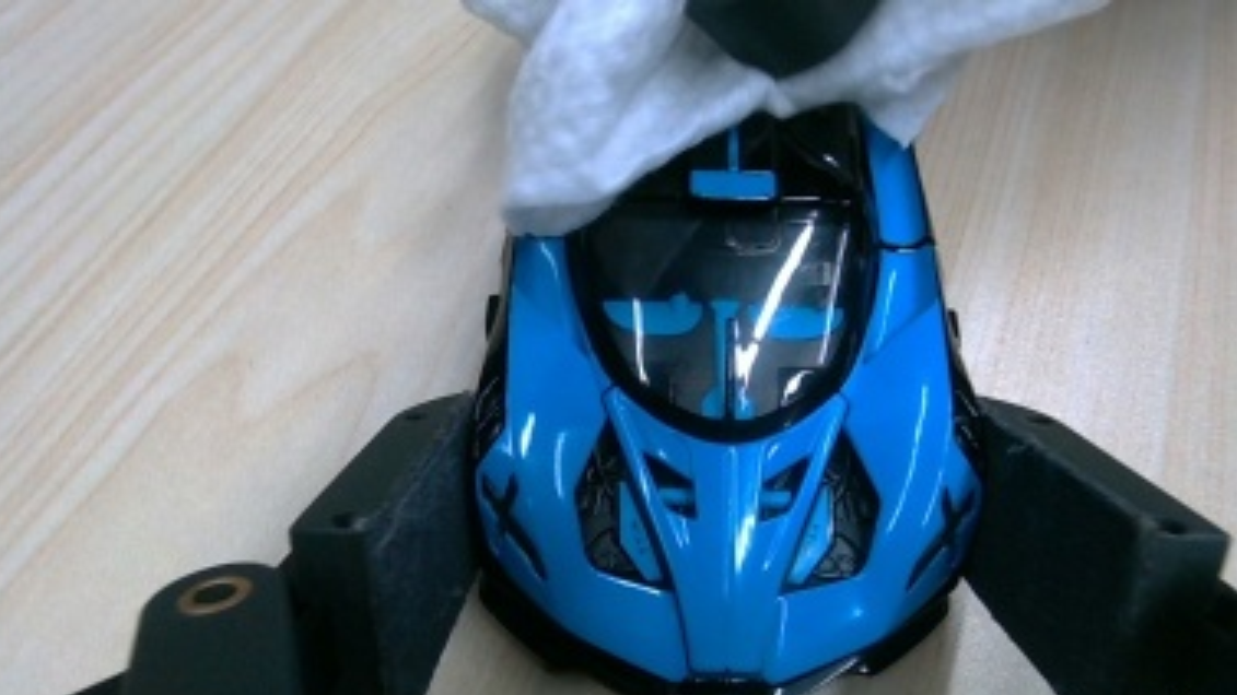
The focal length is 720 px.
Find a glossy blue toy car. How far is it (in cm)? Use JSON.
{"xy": [726, 490], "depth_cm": 7.9}
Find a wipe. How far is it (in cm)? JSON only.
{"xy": [631, 86], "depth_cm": 8.7}
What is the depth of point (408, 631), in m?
0.068
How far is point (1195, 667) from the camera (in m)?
0.062
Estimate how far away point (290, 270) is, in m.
0.130
